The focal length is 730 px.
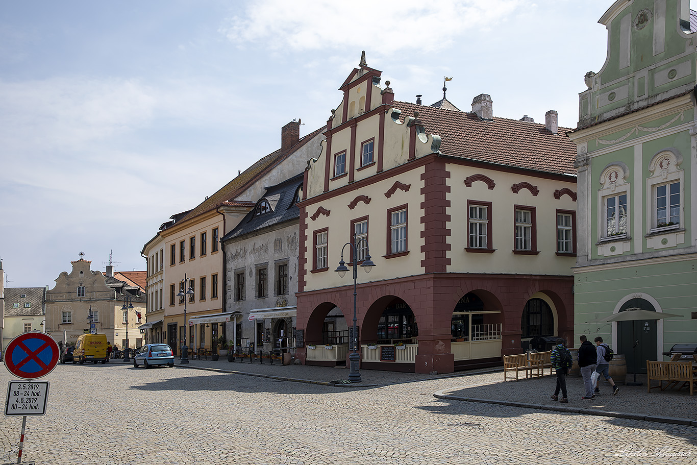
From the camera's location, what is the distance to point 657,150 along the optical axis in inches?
810

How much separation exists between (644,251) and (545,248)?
8.85 meters

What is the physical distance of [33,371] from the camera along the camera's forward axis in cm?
951

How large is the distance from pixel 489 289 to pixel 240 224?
2499 cm

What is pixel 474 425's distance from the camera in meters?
13.2

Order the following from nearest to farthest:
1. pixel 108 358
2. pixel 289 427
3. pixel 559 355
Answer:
pixel 289 427 < pixel 559 355 < pixel 108 358

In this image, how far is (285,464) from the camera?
9719 millimetres

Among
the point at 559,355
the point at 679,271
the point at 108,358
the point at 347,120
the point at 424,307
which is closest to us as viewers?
the point at 559,355

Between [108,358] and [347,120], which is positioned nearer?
[347,120]

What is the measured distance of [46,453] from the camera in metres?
10.9

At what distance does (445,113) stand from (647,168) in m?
12.4

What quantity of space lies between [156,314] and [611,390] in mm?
52109

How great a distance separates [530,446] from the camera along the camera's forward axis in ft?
36.0

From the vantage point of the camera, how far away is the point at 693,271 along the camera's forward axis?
63.3ft

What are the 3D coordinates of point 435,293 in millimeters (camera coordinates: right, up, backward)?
(3127, -2182, -26281)

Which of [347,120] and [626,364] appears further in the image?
[347,120]

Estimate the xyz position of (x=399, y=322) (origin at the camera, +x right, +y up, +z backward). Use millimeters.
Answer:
(2228, -3901, -31766)

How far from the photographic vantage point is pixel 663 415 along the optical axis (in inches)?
533

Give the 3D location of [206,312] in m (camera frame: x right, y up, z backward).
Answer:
(-9.95, -5.58, -51.22)

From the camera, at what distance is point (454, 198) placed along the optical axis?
27.3 meters

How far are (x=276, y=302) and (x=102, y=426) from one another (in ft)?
89.8

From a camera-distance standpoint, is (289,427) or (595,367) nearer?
(289,427)

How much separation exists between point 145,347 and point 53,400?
20256mm
